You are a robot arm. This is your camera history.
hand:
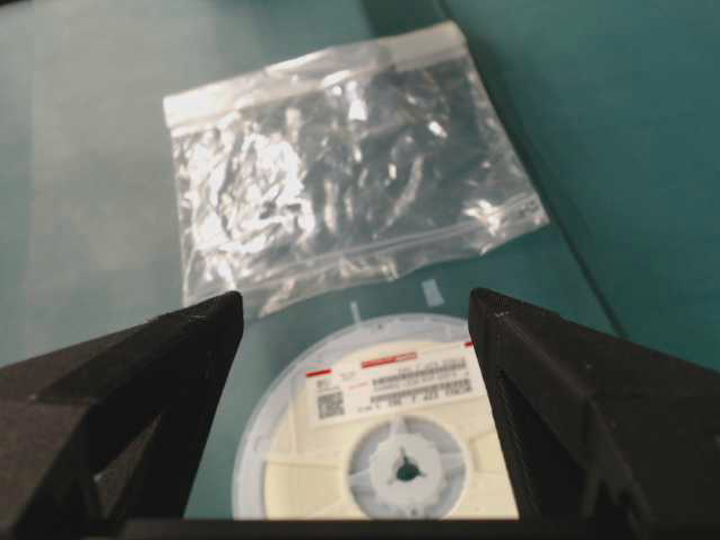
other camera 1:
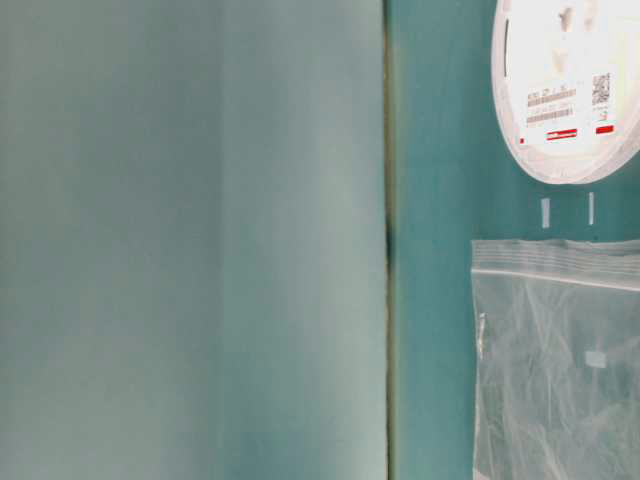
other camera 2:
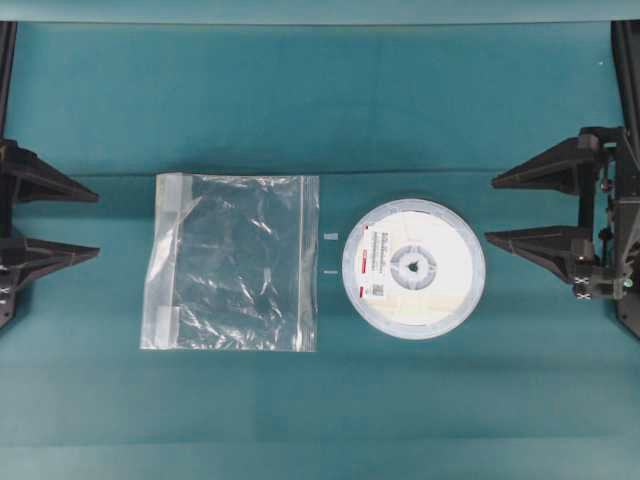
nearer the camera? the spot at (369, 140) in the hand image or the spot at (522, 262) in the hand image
spot at (522, 262) in the hand image
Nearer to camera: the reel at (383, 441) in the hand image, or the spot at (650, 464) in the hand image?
spot at (650, 464) in the hand image
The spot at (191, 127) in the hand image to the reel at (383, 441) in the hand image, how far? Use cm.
28.4
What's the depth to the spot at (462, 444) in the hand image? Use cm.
36.5
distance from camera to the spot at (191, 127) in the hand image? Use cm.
53.4
